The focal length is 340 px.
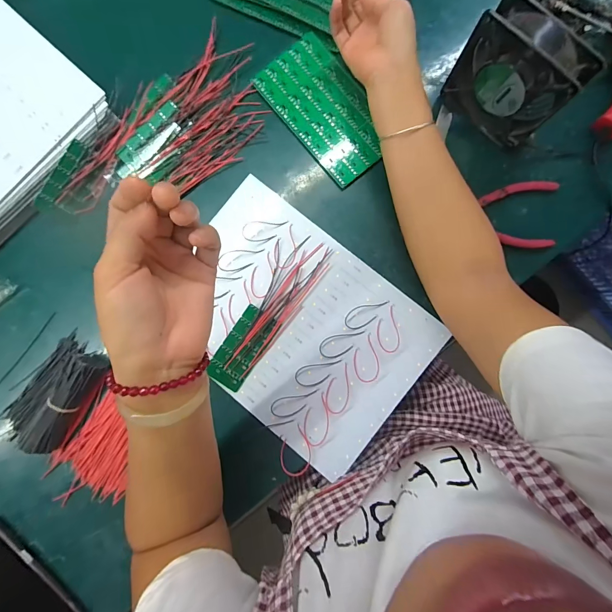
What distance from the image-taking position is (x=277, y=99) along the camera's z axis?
1.410ft

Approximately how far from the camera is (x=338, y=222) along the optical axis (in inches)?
17.03

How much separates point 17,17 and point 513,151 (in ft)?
2.10

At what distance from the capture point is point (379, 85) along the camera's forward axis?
352 millimetres

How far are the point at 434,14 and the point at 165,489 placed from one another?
2.072ft

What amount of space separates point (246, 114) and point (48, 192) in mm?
264

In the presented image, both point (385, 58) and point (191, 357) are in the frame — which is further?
point (385, 58)

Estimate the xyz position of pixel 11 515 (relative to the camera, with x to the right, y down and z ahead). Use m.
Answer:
(-0.356, 0.252, 0.406)

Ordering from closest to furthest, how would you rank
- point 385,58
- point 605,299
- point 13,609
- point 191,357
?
point 191,357 → point 385,58 → point 13,609 → point 605,299

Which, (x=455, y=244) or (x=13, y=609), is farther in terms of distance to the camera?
(x=13, y=609)

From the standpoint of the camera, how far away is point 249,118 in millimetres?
430

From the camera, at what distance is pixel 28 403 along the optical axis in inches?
16.18

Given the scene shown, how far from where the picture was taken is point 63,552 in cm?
40.1

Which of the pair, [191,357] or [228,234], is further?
[228,234]

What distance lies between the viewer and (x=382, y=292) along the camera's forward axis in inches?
16.44

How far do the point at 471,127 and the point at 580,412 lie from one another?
1.216 feet

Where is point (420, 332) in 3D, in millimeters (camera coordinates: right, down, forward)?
(140, 32, 416)

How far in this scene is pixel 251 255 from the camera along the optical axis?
0.42 metres

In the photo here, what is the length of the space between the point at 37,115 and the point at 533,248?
62.4 cm

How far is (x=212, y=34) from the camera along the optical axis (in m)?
0.44

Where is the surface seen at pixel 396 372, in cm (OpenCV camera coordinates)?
(11.0, 8.1, 41.4)

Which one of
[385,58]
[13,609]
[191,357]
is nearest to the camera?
[191,357]

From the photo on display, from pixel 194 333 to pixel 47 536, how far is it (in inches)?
15.51
